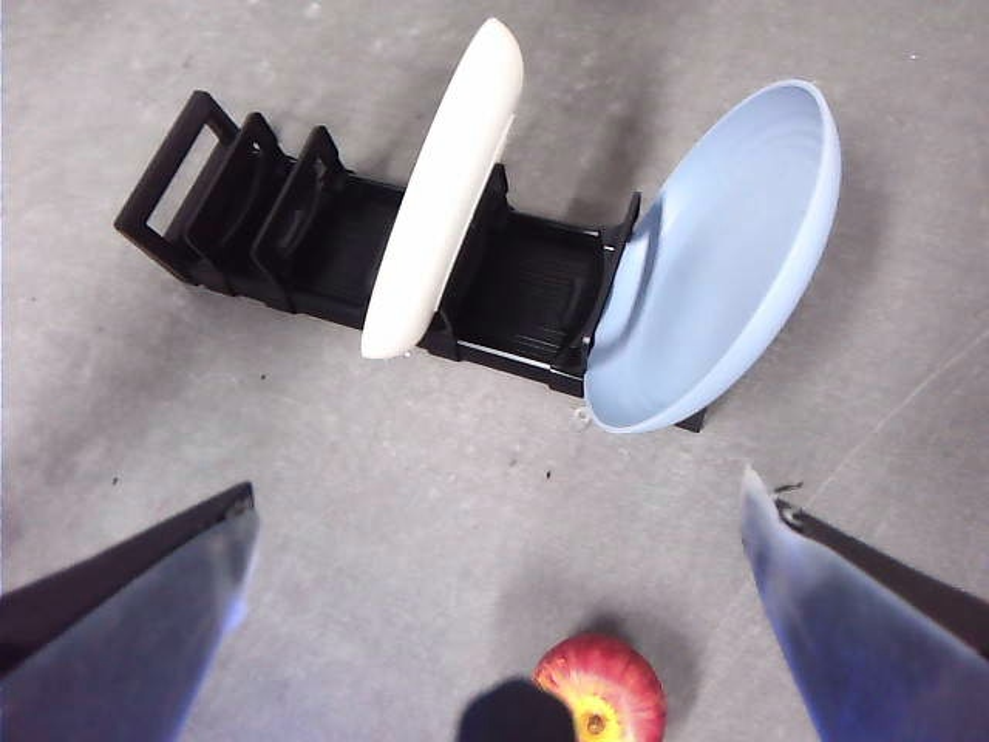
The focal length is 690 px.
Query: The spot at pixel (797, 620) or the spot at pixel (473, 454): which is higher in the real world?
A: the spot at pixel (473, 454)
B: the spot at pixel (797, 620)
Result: B
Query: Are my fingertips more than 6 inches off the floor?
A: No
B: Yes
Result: B
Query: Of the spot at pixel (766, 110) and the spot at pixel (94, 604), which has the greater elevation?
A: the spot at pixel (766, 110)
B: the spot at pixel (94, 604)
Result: B
